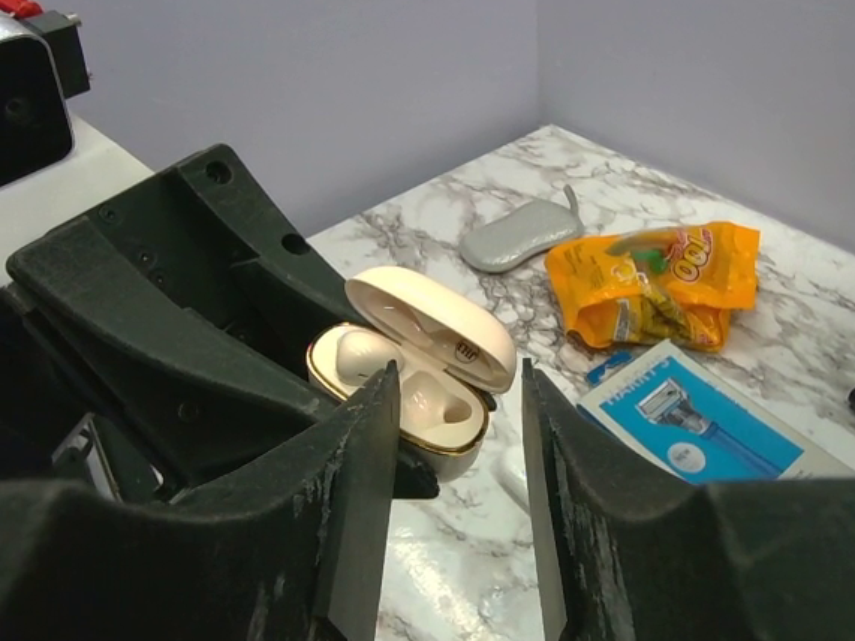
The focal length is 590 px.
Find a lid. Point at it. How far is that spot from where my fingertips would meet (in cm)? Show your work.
Where the fingertips would meet: at (459, 385), depth ≈ 14.9 cm
Lid: at (411, 307), depth ≈ 15.2 cm
Ahead = object depth − fingertip depth = 15.2 − 14.9 = 0.3 cm
Right of the fingertips ≈ -1.2 cm
Down from the fingertips ≈ -1.9 cm
Total distance = √(ahead² + right² + down²) = √(0.3² + (-1.2)² + (-1.9)²) = 2.3 cm
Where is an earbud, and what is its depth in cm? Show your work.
Pixel: (364, 352)
Edges: (336, 364), (393, 344)
Apparent size = √((393 − 336)² + (364 − 344)²) = 60 px
Real size ≈ 1.5 cm
Depth = focal length × real size / apparent size = 590 × 1.5 / 60 = 14.8 cm
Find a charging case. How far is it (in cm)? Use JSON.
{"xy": [454, 345], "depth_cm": 15.6}
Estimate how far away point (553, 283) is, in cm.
63.3
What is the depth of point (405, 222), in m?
0.778
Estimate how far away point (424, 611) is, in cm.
41.3
